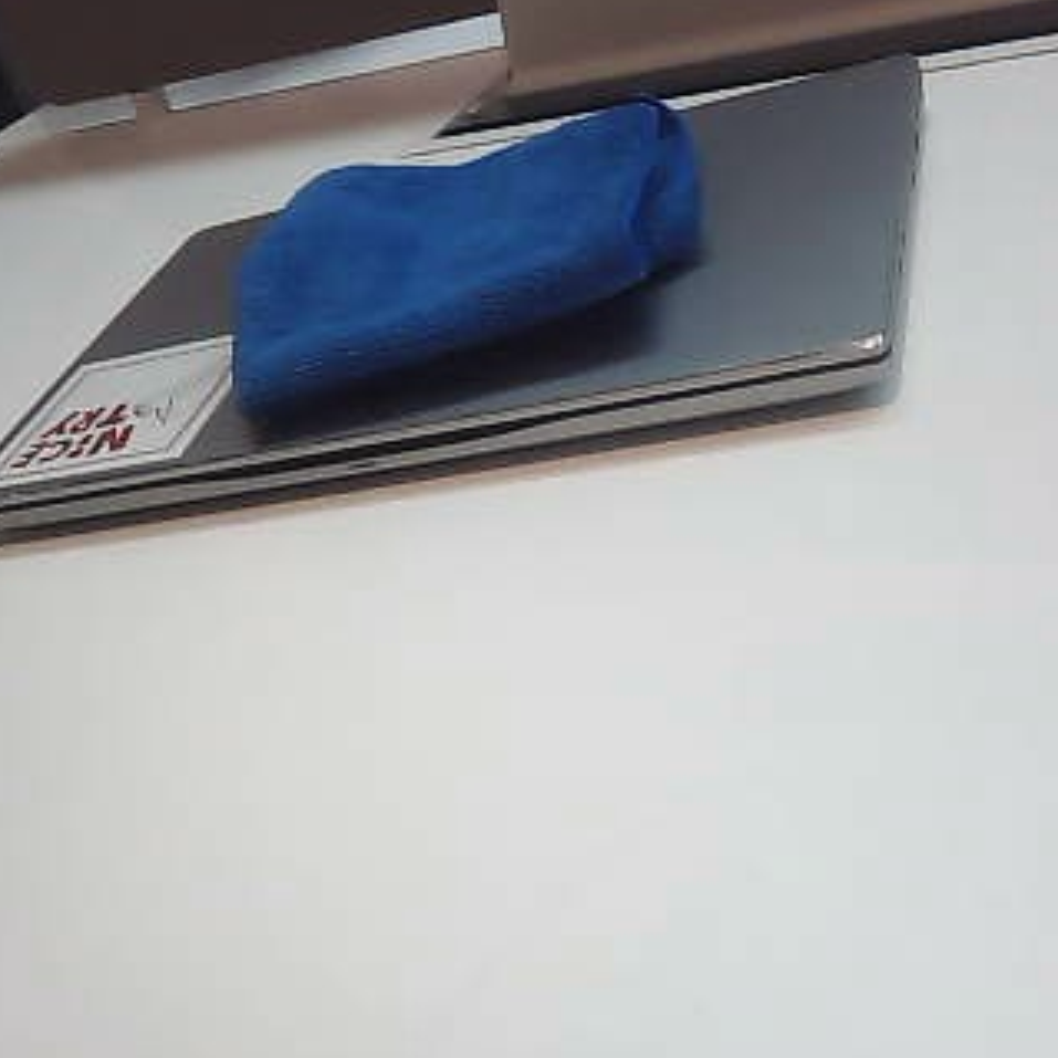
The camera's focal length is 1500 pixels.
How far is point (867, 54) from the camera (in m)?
0.679
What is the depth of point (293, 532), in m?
0.459
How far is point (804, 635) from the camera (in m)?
0.340
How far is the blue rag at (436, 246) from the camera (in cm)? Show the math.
Physical size ~ 16.2 cm
Edges: (238, 318), (690, 155)
Size in the image = sqrt((690 - 238)**2 + (318 - 155)**2) = 480 px
Distance = focal length * physical size / size in the image = 1500 * 16.2 / 480 = 50.6 cm
